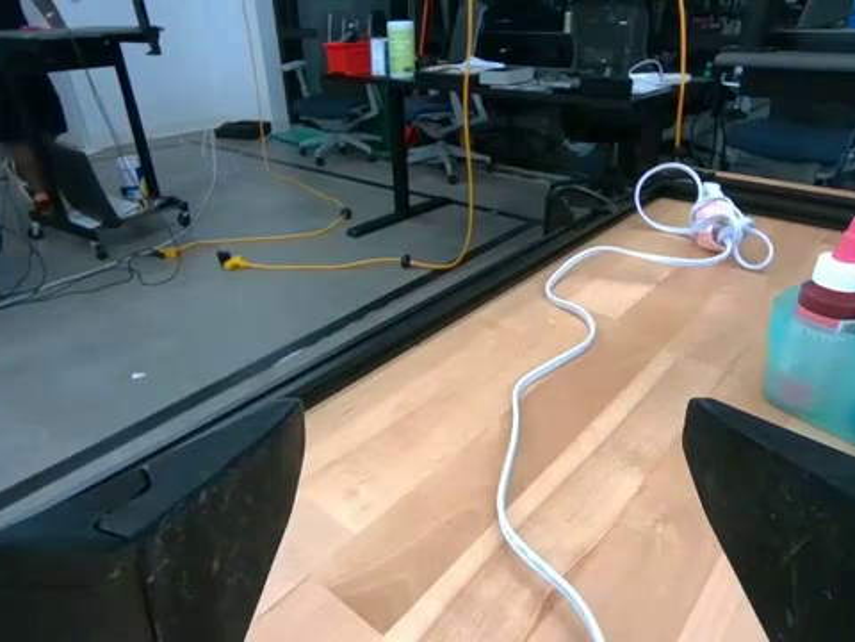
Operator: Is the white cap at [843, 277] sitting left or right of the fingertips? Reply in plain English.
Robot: For alignment with the white cap at [843, 277], the direction of travel is right.
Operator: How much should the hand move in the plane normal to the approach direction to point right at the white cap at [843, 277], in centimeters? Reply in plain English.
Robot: In the gripper's frame, pointing the fingers straight at the white cap at [843, 277] calls for a shift of 21cm to the right and 3cm down.
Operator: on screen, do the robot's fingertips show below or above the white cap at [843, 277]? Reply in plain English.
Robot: The robot's fingertips appear below the white cap at [843, 277] in the picture.
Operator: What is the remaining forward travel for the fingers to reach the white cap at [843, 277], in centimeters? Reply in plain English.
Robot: Only counting the approach direction, the white cap at [843, 277] is forward of the fingertip plane by 21cm.
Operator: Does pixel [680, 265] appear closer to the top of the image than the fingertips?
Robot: Yes.
